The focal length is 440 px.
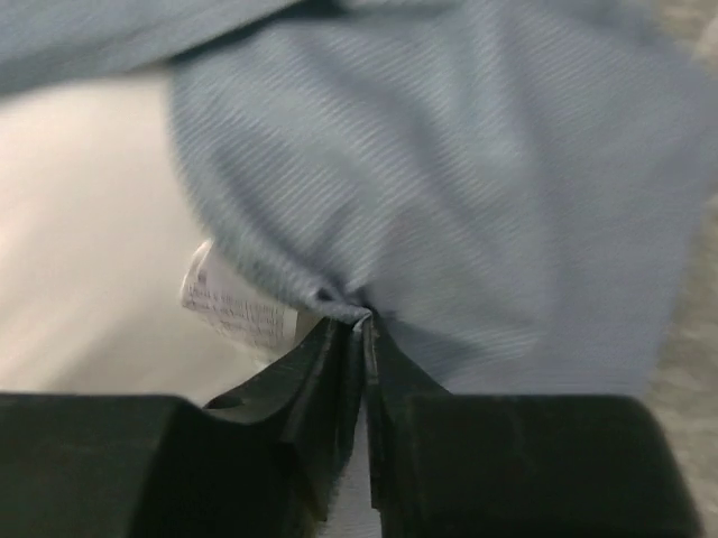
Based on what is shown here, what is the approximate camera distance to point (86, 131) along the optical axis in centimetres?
16.3

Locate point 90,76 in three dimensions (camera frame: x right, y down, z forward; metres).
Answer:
(-0.104, -0.071, 0.163)

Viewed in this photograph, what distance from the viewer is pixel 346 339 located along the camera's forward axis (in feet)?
0.421

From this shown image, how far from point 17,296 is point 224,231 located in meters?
0.082

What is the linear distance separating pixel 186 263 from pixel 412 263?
0.083 metres

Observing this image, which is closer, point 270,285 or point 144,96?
point 270,285

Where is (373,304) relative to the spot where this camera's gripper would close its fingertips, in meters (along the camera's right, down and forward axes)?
(0.007, -0.005, 0.004)

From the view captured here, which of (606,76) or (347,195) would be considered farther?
(606,76)

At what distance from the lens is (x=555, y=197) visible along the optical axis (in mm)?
176

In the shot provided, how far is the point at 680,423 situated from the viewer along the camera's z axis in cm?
25.7

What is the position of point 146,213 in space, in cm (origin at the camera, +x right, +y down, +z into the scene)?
(-8.2, -2.0, 16.2)

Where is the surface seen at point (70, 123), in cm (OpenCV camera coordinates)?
(-11.1, -5.3, 16.3)

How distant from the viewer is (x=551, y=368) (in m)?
0.180

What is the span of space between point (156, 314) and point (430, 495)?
0.516ft

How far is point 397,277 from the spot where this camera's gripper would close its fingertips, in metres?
0.022

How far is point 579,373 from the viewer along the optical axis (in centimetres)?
18.6

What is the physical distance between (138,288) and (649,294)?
214 millimetres

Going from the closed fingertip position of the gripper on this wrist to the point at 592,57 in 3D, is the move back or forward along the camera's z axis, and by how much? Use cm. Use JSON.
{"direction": "forward", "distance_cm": 3.2}

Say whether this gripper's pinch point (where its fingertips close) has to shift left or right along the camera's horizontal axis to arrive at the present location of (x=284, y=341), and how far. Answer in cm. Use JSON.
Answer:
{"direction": "left", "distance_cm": 2.2}

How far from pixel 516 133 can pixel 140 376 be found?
0.556 feet

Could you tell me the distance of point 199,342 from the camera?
0.550ft

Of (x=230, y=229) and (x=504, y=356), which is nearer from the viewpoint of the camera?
(x=230, y=229)

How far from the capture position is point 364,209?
0.481 feet

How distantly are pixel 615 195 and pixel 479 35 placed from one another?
3.50 inches

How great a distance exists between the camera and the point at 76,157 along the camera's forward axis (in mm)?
161
